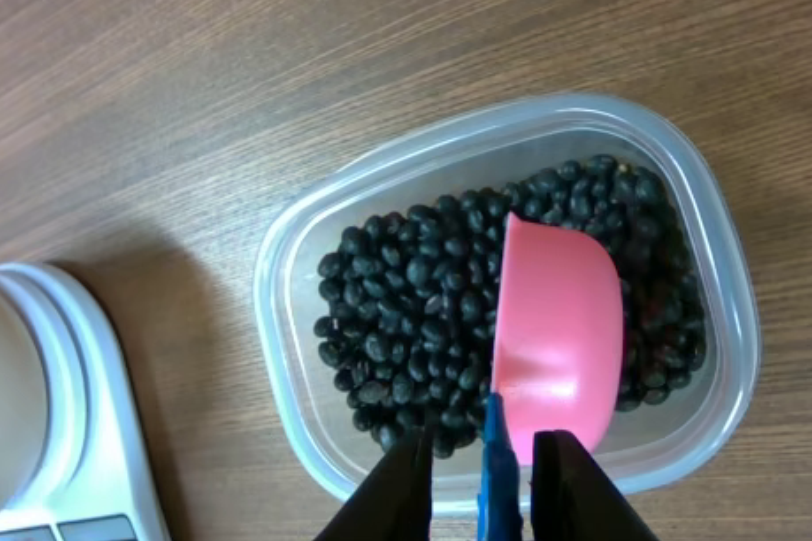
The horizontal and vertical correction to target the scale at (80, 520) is 9.5 in left and 8.4 in down.
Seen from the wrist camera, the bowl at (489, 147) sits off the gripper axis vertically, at 1.0 in up.
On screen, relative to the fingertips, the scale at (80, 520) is lower.
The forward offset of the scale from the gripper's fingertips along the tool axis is 6.4 in.
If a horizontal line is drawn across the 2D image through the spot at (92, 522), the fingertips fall above it.
